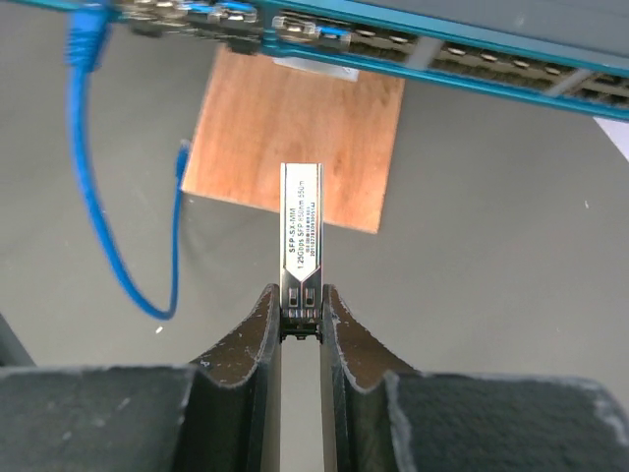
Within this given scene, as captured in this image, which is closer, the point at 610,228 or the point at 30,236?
the point at 30,236

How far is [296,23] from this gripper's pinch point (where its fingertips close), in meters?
0.106

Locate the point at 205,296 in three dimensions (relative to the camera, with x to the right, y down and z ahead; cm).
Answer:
(-11.7, 6.2, 41.6)

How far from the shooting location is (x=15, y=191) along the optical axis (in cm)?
41.1

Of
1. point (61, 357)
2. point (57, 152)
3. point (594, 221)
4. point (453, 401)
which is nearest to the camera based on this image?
point (453, 401)

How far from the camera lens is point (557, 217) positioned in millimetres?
466

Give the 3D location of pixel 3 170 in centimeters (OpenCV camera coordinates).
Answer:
(-33.7, -7.4, 41.3)

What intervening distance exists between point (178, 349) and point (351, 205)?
0.244m

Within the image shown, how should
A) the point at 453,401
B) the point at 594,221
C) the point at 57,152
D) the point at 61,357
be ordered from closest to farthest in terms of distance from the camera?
the point at 453,401
the point at 61,357
the point at 57,152
the point at 594,221

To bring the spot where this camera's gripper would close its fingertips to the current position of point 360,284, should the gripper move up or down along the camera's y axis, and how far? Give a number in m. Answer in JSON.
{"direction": "down", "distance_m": 0.031}

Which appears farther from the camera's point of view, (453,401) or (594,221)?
(594,221)

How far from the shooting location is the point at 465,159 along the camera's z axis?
0.464 metres

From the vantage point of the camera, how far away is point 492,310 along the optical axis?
44.3 centimetres

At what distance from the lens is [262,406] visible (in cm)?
6.4

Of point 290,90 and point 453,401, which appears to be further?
point 290,90

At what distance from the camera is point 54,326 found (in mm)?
398

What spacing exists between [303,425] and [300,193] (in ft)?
1.173

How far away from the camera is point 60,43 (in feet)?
1.432

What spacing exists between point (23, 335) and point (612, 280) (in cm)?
66.9

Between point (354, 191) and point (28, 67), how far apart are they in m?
0.394

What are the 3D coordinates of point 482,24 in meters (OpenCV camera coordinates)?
(0.064, -0.083, 0.146)

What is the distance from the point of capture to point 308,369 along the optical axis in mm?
416

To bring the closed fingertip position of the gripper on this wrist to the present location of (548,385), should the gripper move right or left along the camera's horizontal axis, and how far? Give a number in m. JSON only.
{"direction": "right", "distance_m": 0.025}

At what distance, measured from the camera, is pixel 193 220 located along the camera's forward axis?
0.424m

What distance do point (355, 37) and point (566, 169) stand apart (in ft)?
1.415

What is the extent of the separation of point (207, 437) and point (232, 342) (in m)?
0.048

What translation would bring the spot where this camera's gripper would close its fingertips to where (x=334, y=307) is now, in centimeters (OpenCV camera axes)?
(1.0, 0.1, -2.8)
